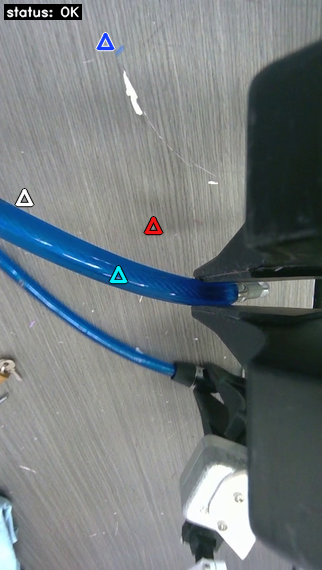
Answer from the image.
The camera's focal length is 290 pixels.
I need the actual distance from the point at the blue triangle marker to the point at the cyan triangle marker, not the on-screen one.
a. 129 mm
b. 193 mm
b.
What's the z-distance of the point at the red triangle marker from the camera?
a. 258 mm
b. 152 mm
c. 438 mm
a.
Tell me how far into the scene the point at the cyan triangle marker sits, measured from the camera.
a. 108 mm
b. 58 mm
a.
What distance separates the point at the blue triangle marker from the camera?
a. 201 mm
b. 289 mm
a.
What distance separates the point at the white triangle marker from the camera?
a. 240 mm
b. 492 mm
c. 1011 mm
a.
